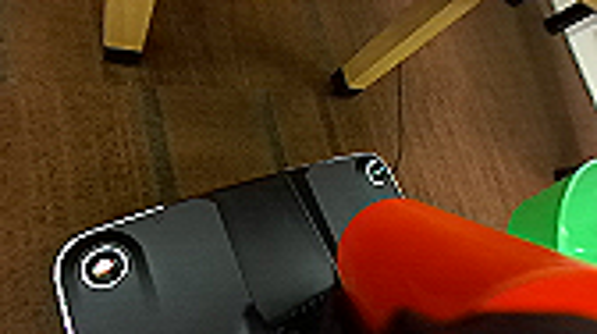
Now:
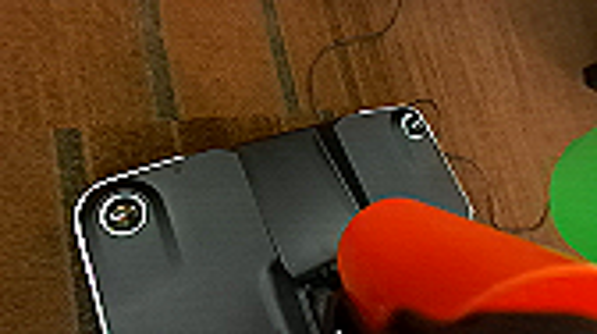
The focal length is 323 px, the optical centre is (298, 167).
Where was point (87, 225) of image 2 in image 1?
[67, 275]
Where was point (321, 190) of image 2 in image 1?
[293, 234]
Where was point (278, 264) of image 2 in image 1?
[254, 311]
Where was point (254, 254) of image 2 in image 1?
[230, 299]
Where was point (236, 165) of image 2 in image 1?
[215, 214]
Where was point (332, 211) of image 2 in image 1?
[303, 254]
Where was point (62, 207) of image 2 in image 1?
[32, 251]
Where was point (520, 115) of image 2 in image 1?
[473, 151]
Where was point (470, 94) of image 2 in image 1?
[429, 132]
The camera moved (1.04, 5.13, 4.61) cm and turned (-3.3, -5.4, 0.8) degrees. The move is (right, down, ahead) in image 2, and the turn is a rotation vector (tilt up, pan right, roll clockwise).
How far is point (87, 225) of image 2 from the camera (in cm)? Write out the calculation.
Same point in image 1: (67, 275)
Lens distortion: small
Without the rotation = (67, 275) rotated by (3.3, 5.4, -0.8) degrees = (115, 252)
Parallax in x = 115 - 87 = 28 px
Pixels from centre = 115 - 298 = -183 px
Depth = (focal length * move right - pixels from centre * move ahead) / parallax = (323 * 1.04 - (-183) * 4.61) / 28 = (335.92 - (-843.63)) / 28 = 1179.55 / 28 = 42.1 cm
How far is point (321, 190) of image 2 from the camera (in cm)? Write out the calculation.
Same point in image 1: (293, 234)
Lens distortion: small
Without the rotation = (293, 234) rotated by (3.3, 5.4, -0.8) degrees = (324, 215)
Parallax in y = 215 - 190 = 25 px
Pixels from centre = 215 - 167 = 48 px
Depth = (focal length * move down - pixels from centre * move ahead) / parallax = (323 * 5.13 - 48 * 4.61) / 25 = (1656.99 - 221.28) / 25 = 1435.71 / 25 = 57.4 cm
